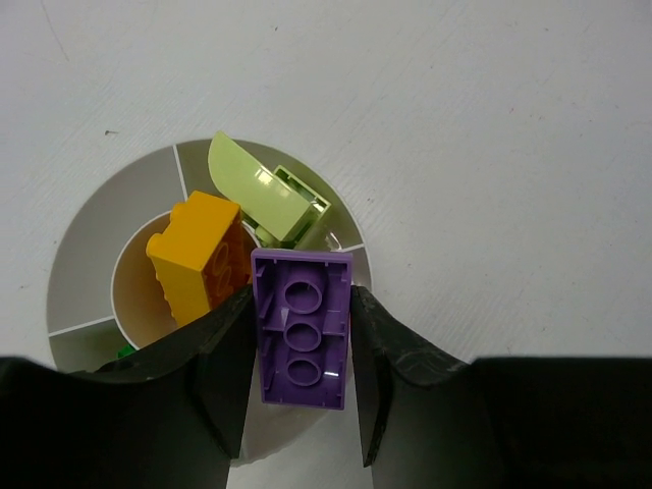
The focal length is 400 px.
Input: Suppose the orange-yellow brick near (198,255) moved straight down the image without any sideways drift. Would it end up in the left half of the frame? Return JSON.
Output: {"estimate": "yes"}
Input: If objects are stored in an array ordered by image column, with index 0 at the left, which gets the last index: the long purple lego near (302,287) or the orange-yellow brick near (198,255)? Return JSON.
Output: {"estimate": "the long purple lego"}
